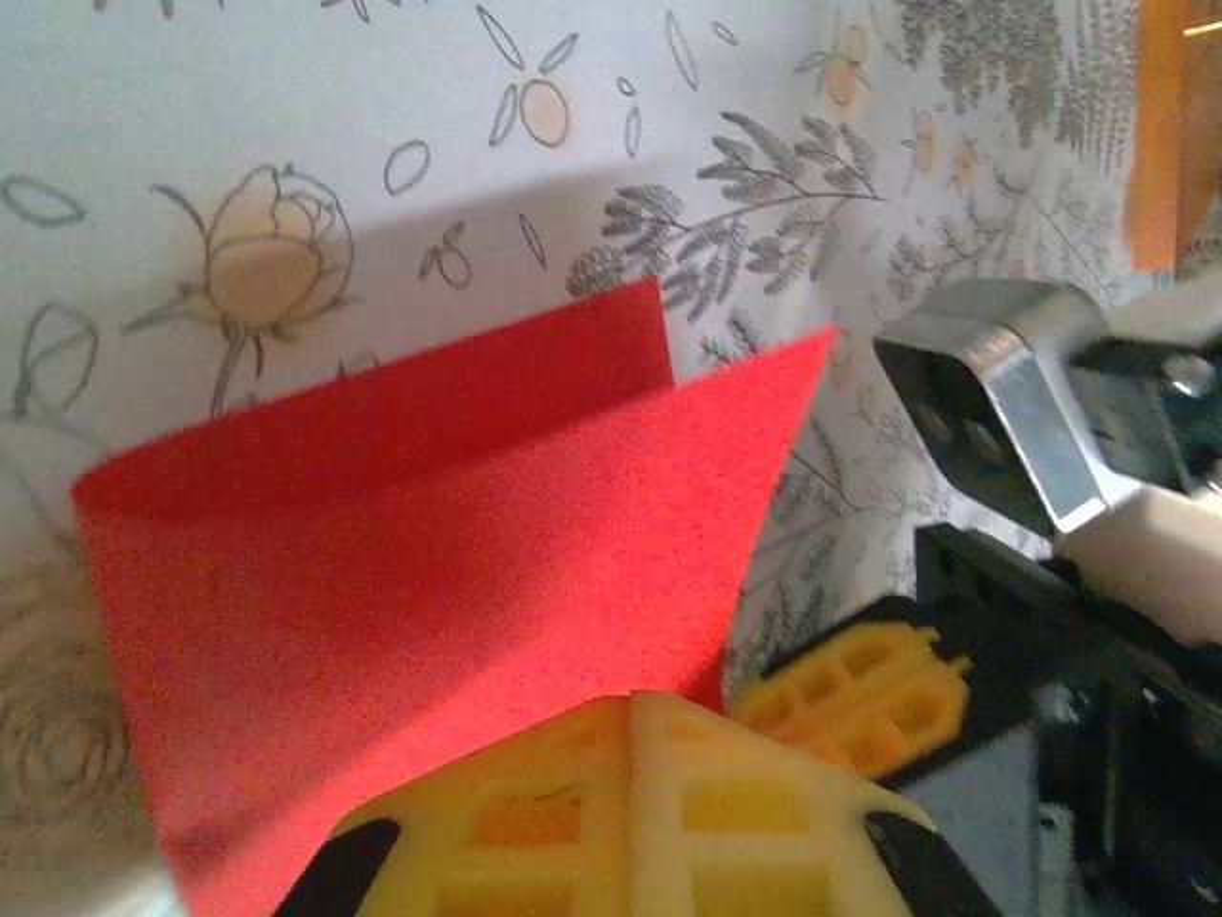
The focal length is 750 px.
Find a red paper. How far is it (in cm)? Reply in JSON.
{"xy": [363, 574], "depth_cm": 9.3}
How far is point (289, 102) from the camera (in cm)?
8.4
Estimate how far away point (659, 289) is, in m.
0.13
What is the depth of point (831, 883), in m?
0.06
